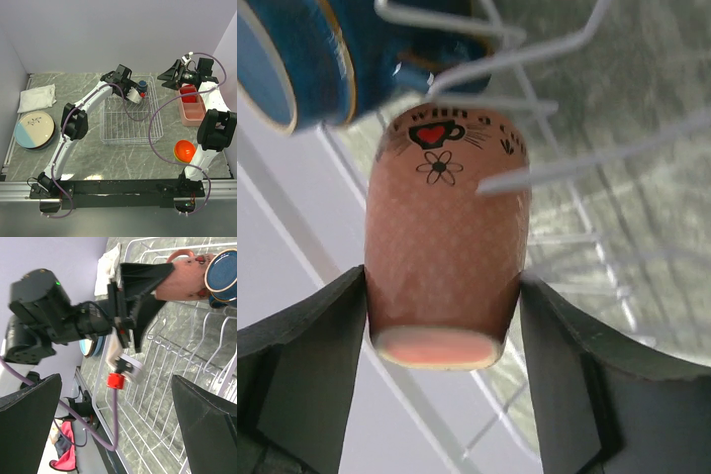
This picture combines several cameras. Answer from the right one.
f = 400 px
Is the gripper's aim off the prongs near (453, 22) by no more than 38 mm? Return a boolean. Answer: False
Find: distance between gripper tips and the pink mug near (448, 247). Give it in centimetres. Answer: 3.3 cm.
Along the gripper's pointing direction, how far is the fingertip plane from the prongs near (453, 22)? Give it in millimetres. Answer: 76 mm.
